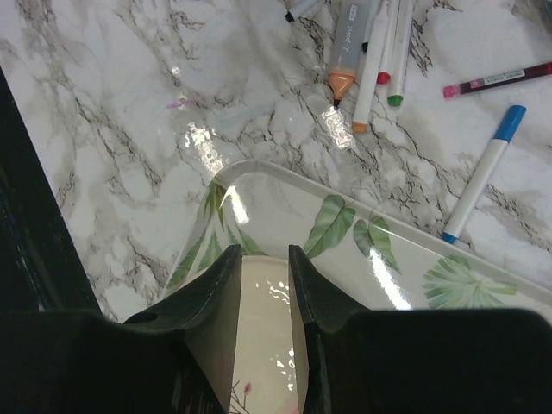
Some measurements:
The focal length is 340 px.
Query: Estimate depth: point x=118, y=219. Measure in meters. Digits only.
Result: 0.339
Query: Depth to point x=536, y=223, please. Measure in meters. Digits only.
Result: 0.277
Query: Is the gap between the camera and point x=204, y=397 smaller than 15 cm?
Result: Yes.
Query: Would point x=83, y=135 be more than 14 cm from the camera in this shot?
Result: Yes.
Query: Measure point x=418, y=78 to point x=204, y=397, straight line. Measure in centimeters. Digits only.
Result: 29.4
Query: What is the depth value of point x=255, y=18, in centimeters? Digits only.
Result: 30.7
